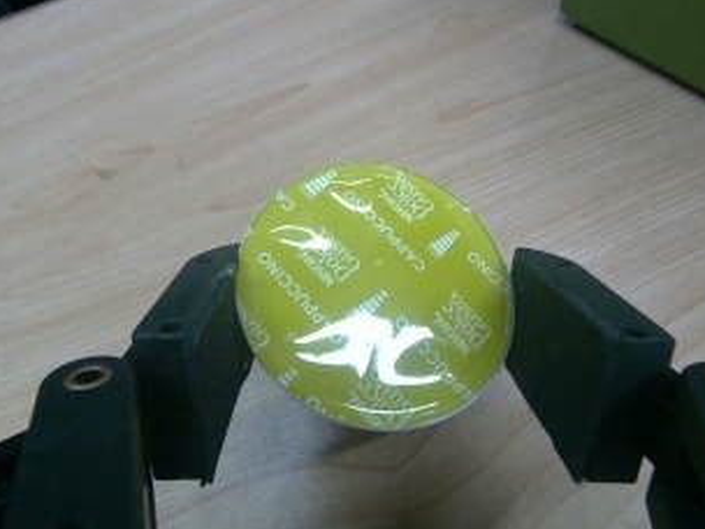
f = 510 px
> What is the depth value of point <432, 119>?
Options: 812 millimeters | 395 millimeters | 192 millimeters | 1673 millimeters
192 millimeters
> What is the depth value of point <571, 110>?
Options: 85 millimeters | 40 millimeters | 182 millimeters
182 millimeters
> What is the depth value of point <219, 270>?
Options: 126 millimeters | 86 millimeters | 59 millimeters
86 millimeters
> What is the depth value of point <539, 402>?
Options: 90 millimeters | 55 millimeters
90 millimeters
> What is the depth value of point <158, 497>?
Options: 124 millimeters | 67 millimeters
124 millimeters
